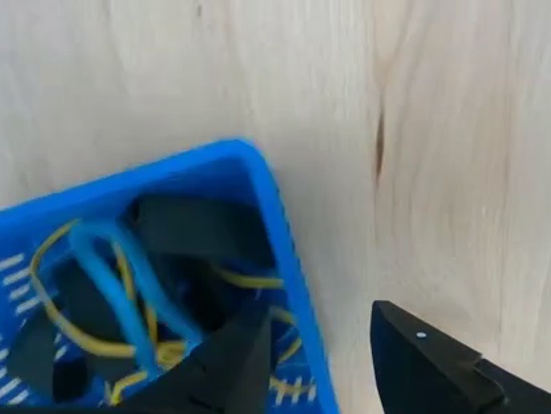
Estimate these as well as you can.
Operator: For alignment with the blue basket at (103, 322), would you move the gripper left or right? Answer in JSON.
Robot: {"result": "left"}
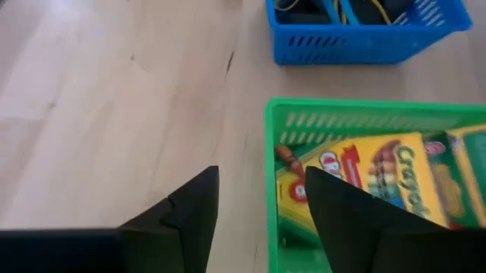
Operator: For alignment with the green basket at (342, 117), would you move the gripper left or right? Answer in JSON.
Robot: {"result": "right"}
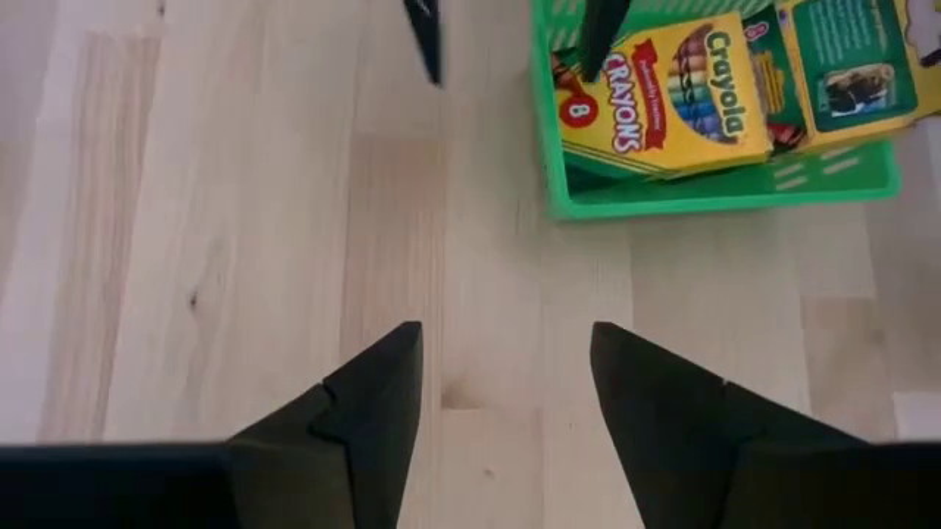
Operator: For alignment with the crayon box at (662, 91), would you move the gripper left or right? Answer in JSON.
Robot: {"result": "right"}
